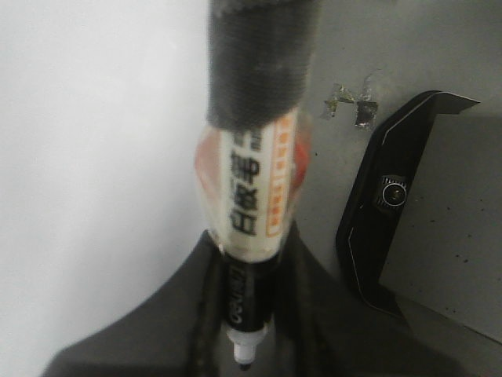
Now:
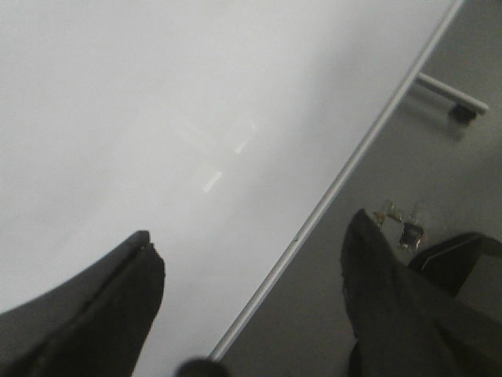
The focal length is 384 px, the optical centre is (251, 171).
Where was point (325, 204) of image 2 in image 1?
hidden
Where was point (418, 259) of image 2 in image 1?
[378, 136]
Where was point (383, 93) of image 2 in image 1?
out of view
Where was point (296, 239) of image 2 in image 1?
hidden
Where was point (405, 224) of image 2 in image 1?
[358, 103]
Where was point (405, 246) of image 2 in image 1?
[363, 125]
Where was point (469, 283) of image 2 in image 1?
[431, 149]
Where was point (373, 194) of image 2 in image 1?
[320, 82]
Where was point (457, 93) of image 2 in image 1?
out of view
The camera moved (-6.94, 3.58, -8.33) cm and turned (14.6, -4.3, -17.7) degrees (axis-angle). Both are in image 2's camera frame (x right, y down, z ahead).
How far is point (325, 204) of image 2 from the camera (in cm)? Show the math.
Same point in image 1: hidden, so can't triangulate
Depth ≈ 44.4 cm
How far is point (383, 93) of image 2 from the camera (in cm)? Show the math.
Same point in image 1: out of view, so can't triangulate
Depth ≈ 45.5 cm
